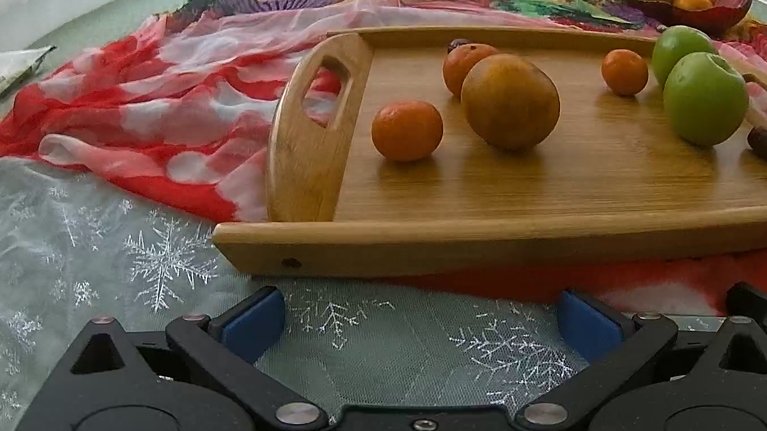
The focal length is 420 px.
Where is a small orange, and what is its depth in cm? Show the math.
Position in the image: (405, 129)
Edge pixels: (371, 131), (442, 131)
Size in pixels = 442 - 371 = 71 px
Actual size ≈ 3.4 cm
Distance = focal length · actual size / size in pixels = 420 · 3.4 / 71 = 20.1 cm
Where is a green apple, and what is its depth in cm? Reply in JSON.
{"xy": [704, 97], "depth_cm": 19.9}
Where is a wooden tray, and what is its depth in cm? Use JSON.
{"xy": [613, 186], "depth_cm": 19.5}
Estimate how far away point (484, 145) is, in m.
0.224
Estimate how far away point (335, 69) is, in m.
0.280
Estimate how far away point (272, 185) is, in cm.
16.6
